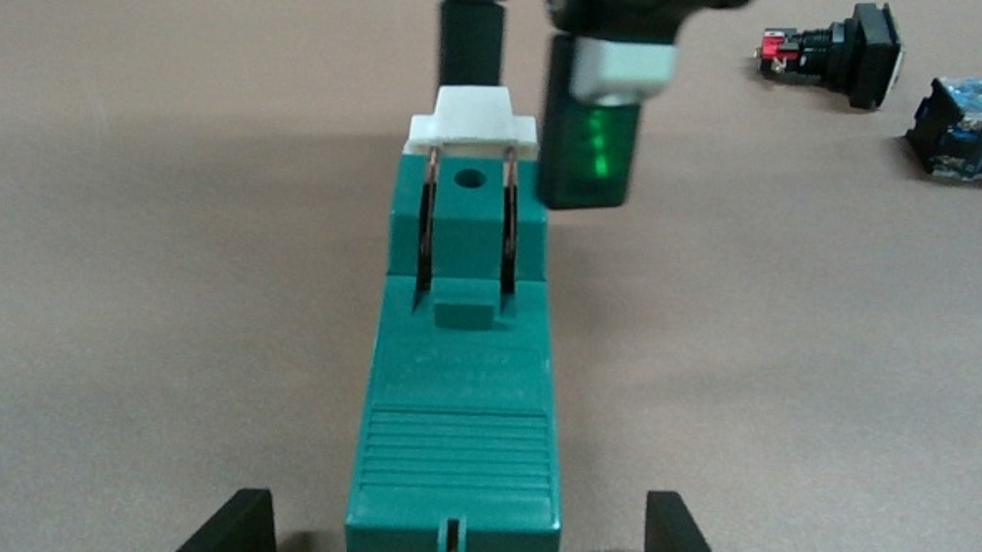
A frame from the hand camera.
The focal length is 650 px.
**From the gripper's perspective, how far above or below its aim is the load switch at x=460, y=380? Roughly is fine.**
41 millimeters up

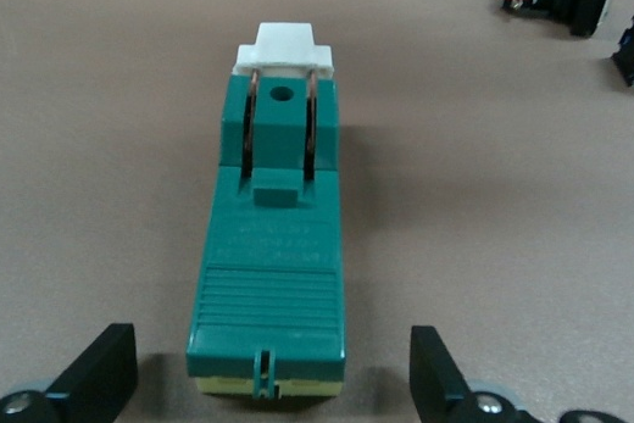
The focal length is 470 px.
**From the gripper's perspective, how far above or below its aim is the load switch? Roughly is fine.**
42 millimeters up

